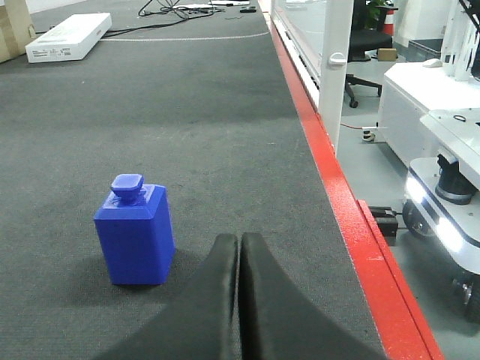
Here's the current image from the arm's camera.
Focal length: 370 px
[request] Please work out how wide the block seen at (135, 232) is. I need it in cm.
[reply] 5.9 cm
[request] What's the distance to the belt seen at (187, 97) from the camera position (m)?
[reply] 0.727 m
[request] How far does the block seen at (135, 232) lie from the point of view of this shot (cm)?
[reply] 27.9 cm
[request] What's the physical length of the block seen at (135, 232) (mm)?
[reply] 91 mm
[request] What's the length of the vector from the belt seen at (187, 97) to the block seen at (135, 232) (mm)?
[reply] 486 mm
